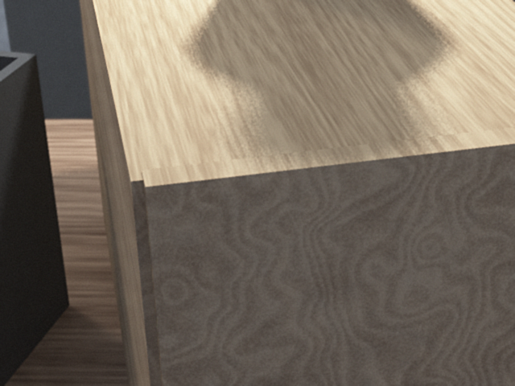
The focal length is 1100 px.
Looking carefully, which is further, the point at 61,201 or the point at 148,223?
the point at 61,201

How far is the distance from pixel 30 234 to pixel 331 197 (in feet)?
1.174

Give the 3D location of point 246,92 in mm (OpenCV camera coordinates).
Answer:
(-4, -33, 359)

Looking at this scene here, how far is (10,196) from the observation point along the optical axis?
611mm

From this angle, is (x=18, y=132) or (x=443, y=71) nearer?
(x=443, y=71)

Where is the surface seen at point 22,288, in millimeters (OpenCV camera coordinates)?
(-136, 55, 638)

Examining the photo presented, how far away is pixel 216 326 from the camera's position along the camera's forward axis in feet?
1.077

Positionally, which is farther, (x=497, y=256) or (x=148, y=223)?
(x=497, y=256)

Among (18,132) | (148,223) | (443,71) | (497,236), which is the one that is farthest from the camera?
(18,132)

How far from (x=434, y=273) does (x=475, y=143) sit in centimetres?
4.3

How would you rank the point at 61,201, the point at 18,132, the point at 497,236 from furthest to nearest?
the point at 61,201
the point at 18,132
the point at 497,236

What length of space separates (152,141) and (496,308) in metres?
0.120

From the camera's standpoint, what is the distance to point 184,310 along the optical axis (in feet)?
1.062

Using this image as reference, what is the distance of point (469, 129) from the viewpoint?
12.96 inches

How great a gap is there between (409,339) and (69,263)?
1.432ft

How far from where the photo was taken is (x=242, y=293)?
12.78 inches

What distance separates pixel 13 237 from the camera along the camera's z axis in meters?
0.619

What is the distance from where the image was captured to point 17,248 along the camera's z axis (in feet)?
2.052

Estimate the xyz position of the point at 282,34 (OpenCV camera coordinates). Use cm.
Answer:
(0.9, -5.9, 40.6)

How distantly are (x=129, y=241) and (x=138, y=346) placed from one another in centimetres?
5.9

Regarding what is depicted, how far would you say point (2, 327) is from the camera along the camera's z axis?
2.035ft

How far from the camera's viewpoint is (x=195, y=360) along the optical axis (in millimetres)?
333

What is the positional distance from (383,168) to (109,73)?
0.112 m
